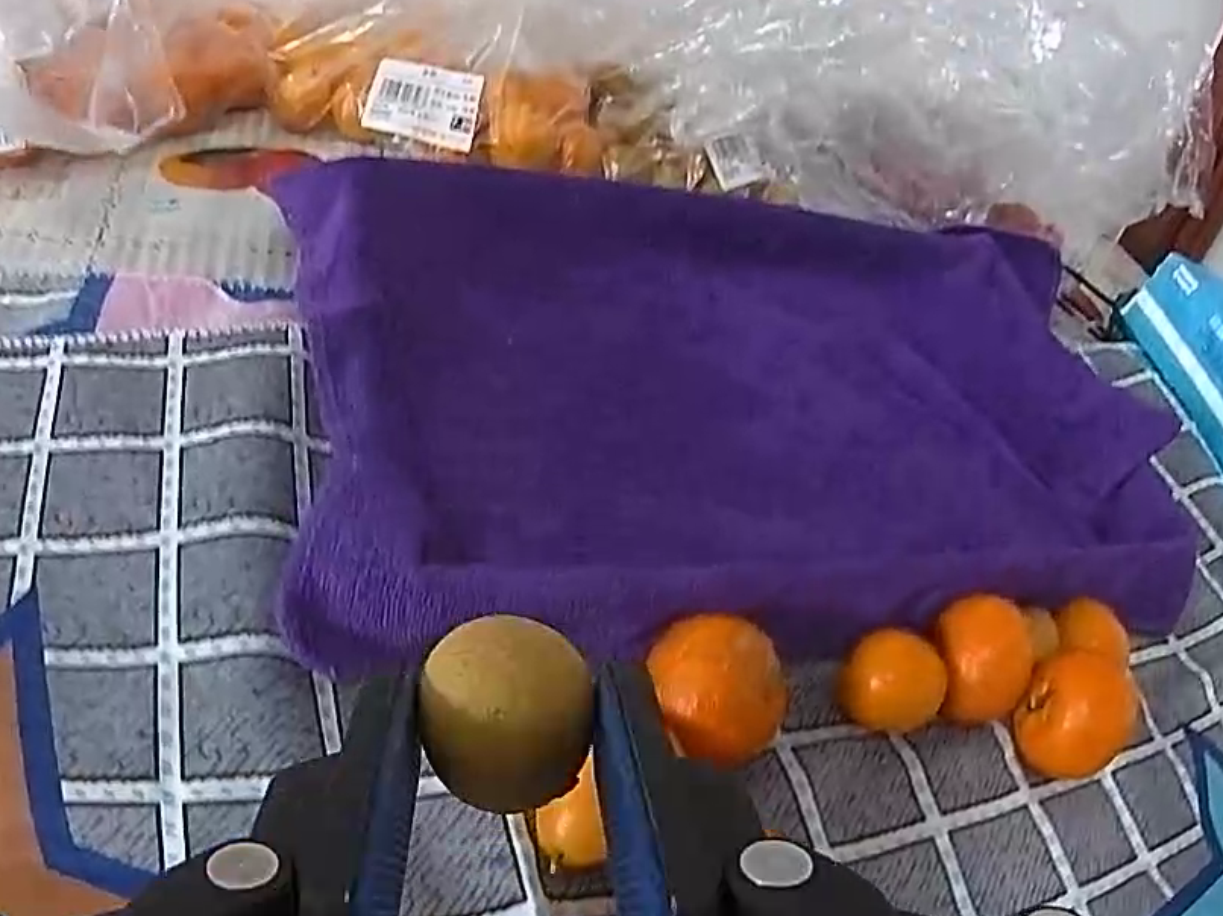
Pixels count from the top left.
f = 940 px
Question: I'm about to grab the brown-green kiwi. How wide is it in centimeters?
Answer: 2.1

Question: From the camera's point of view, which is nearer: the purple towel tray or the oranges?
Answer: oranges

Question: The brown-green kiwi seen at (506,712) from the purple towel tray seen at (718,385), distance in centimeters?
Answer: 26.4

